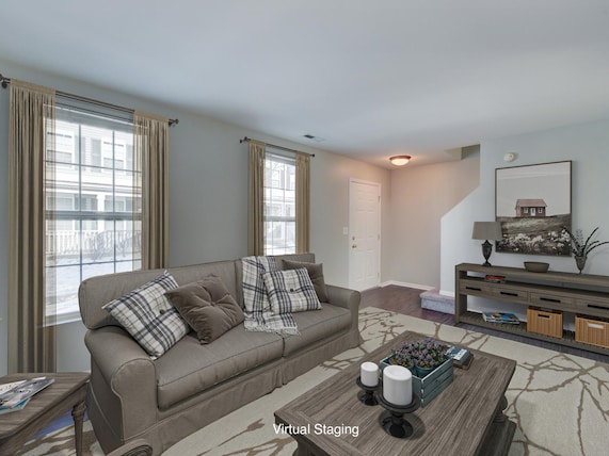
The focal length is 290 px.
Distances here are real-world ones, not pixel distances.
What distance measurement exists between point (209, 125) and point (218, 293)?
199 centimetres

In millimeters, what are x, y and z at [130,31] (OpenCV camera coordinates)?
(-1071, -1215, 1843)

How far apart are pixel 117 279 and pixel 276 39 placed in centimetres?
199

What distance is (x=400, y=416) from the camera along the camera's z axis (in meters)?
1.21

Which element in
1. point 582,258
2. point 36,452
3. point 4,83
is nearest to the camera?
point 36,452

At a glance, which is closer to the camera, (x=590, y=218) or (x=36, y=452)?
(x=36, y=452)

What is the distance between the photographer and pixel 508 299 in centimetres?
338

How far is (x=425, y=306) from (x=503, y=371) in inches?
110

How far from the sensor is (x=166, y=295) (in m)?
2.14

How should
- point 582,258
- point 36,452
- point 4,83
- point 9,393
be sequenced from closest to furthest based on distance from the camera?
point 9,393, point 36,452, point 4,83, point 582,258

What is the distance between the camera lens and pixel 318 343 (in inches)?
103

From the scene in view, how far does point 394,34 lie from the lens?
5.90 ft

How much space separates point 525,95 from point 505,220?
1.77 m

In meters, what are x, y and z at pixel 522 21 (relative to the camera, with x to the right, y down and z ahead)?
(1.26, -1.20, 1.64)

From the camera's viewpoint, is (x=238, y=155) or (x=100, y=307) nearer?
(x=100, y=307)

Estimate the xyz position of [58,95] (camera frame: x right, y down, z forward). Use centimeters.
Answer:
(-195, -105, 239)

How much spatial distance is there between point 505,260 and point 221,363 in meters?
3.82

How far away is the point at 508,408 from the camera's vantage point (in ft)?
6.56

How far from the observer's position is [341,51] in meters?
2.00

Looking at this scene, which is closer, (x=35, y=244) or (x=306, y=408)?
(x=306, y=408)

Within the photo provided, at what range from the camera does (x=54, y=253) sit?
2.38m

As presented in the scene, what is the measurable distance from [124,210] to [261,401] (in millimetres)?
2086

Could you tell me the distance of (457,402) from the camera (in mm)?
1415
